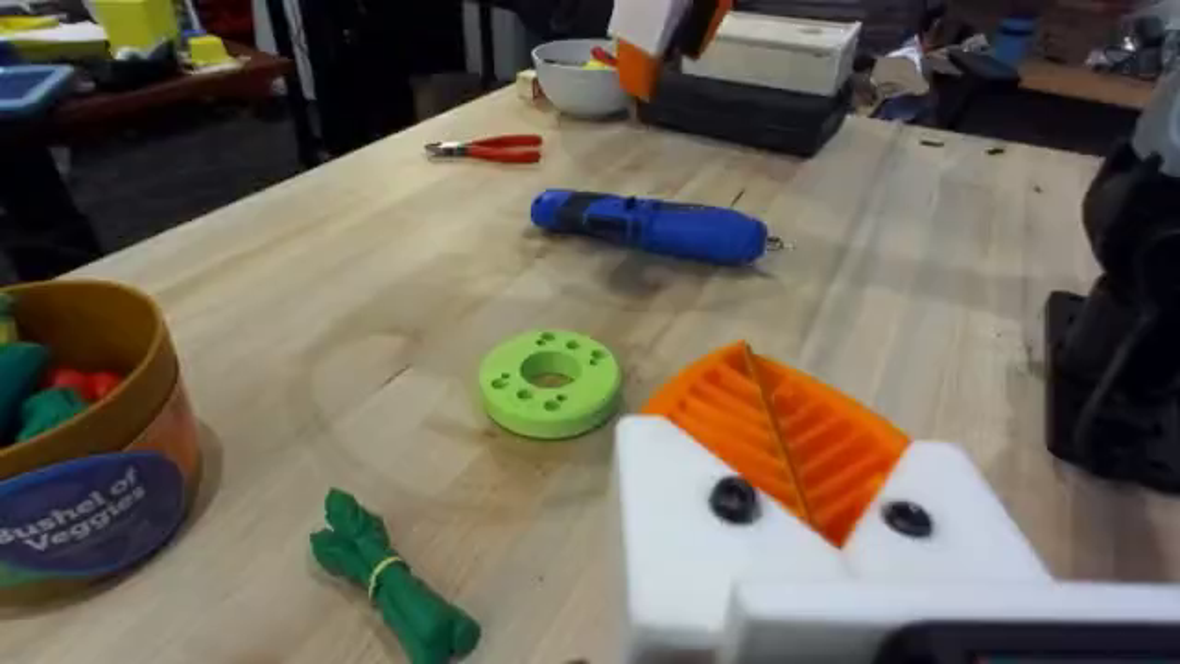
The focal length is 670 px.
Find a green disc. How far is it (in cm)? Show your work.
Location: (550, 375)
Edges: (480, 384), (620, 384)
Size in pixels = 620 - 480 = 140 px
True size ≈ 8.6 cm
Depth = focal length * true size / size in pixels = 670 * 8.6 / 140 = 41.2 cm
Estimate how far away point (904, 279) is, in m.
0.564
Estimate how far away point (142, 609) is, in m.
0.309
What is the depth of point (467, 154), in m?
0.764
